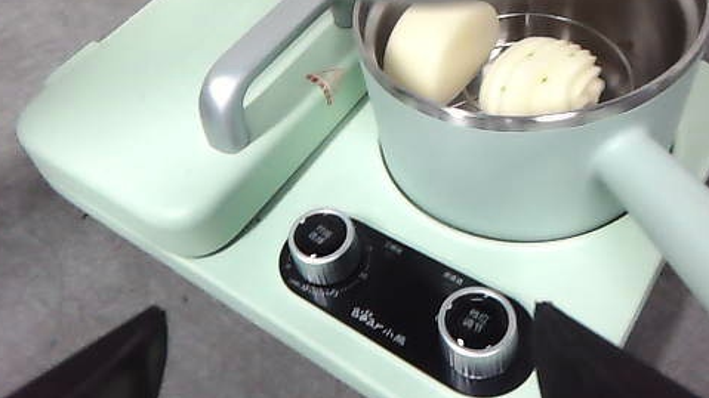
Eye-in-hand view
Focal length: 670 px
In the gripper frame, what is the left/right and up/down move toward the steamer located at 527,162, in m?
You'd move 0.075 m right and 0.027 m down.

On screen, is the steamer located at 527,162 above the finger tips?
Yes.

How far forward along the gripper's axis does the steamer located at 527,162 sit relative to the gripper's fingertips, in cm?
15.6 cm in the pointing direction.

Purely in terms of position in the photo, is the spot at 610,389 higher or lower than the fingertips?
In the photo, the spot at 610,389 appears lower than the fingertips.

